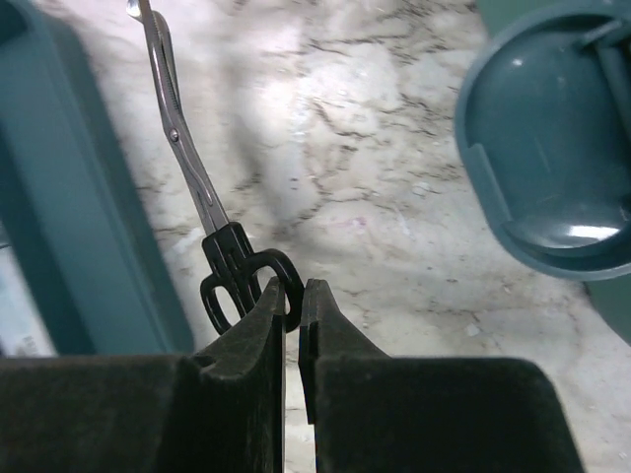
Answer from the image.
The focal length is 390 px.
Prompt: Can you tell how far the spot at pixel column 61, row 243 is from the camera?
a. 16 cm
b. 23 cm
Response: b.

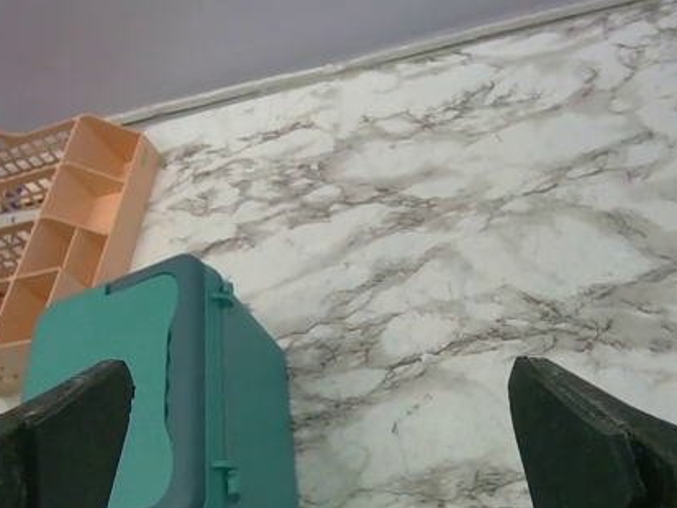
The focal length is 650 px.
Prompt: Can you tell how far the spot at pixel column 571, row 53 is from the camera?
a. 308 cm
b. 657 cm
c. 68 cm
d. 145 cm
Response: c.

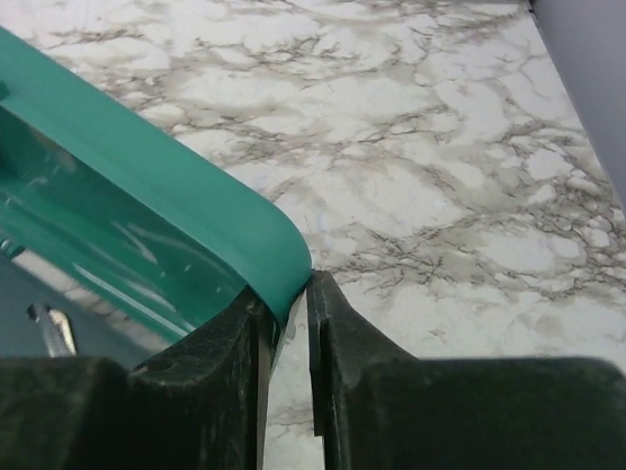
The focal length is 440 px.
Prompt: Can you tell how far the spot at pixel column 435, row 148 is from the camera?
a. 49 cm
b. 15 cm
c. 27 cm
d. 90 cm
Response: a.

